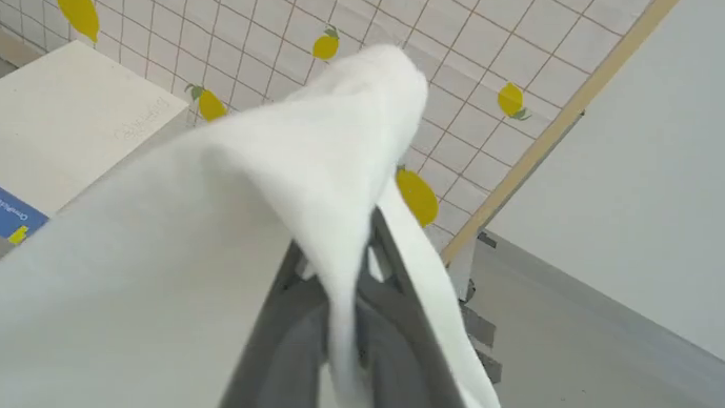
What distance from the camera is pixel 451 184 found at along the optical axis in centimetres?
71.7

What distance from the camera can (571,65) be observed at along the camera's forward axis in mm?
569

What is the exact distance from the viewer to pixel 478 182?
701mm

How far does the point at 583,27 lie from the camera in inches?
21.31

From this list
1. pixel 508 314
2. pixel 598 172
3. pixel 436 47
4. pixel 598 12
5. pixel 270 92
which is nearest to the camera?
pixel 598 12

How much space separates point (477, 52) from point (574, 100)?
0.12m

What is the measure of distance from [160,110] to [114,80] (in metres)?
0.09

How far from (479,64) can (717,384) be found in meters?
0.84

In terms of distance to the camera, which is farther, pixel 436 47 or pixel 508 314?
pixel 508 314

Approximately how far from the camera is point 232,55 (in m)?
0.70

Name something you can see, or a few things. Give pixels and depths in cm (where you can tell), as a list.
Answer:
- white box [52,120]: 67.4 cm
- garment [304,158]

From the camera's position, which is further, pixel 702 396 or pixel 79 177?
pixel 702 396

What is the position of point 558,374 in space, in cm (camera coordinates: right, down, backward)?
(33.6, 29.3, -94.2)

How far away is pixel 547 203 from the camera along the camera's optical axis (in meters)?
0.90

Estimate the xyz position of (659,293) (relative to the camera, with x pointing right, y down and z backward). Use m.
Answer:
(0.511, 0.154, -0.941)

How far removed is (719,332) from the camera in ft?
3.12

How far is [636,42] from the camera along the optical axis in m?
0.54

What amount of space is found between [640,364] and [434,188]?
23.61 inches
